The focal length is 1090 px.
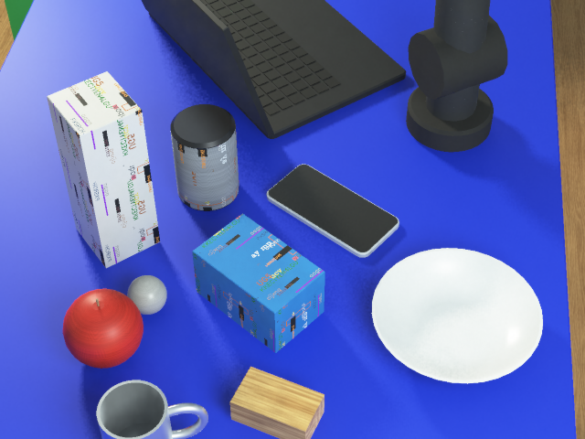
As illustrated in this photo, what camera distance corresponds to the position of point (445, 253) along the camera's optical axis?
1203 mm

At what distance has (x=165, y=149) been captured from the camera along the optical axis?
4.478 feet

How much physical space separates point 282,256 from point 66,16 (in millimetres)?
604

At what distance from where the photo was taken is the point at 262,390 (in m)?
1.08

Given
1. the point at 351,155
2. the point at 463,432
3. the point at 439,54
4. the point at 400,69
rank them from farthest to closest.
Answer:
1. the point at 400,69
2. the point at 351,155
3. the point at 439,54
4. the point at 463,432

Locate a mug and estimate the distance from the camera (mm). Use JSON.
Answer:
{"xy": [143, 413], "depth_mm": 1077}

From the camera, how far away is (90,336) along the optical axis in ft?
3.57

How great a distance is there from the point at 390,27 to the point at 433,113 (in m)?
0.23

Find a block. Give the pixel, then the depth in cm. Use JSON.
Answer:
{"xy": [277, 406], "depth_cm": 106.9}

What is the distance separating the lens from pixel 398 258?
1242 mm

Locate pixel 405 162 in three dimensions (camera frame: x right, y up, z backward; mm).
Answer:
(140, 71, -1348)

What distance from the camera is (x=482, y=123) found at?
4.410 ft

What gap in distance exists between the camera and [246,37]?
1.50 metres

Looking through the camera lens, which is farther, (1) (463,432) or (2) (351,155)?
(2) (351,155)

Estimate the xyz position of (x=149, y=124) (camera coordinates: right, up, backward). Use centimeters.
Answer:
(-18.3, 12.1, -139.6)

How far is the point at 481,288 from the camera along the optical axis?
1197 millimetres

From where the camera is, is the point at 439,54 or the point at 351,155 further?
the point at 351,155

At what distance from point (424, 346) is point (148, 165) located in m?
0.35

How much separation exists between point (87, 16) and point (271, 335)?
0.64 m
